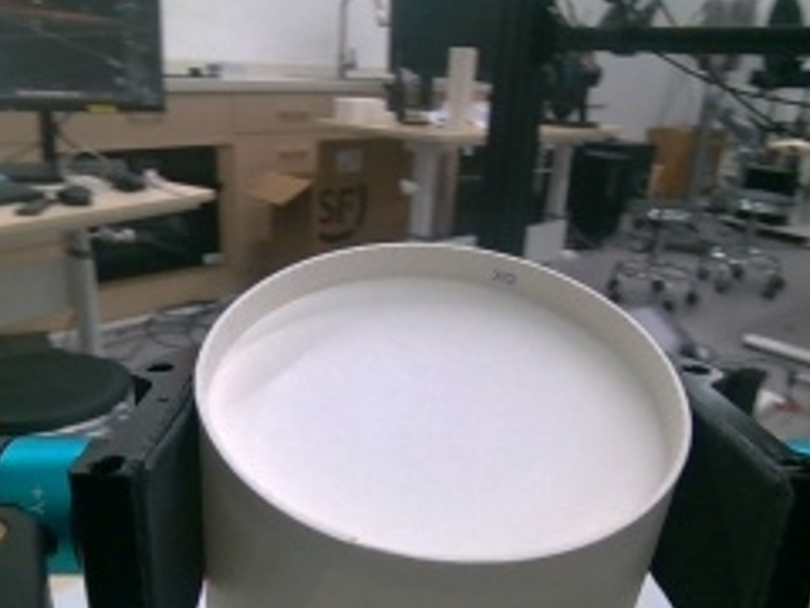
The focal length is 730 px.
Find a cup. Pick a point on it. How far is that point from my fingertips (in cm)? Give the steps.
Where the fingertips would meet: pixel (422, 431), depth ≈ 11.2 cm
Cup: pixel (433, 528), depth ≈ 7.2 cm
Forward = object depth - fingertip depth = 7.2 - 11.2 = -4.0 cm
Right of the fingertips ≈ -0.3 cm
Down from the fingertips ≈ 0.7 cm
Distance = √(forward² + right² + down²) = √((-4.0)² + (-0.3)² + 0.7²) = 4.1 cm
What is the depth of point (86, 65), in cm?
169.7
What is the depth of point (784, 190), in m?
3.822
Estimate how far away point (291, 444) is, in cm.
7.9
